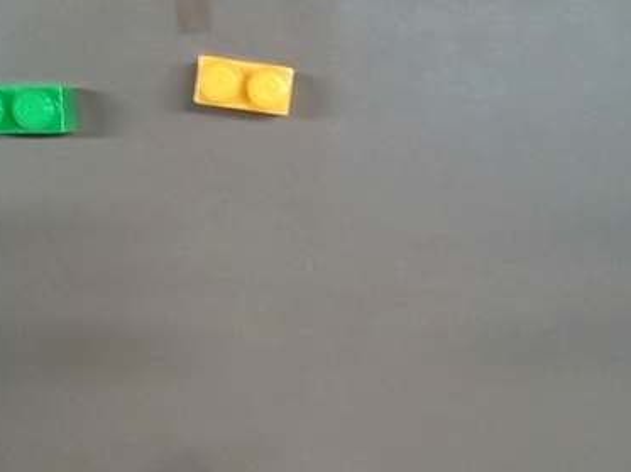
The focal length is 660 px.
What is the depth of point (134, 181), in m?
0.481
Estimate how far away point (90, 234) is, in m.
0.489
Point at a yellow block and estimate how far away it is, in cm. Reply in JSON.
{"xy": [229, 83], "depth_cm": 42.5}
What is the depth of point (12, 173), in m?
0.478
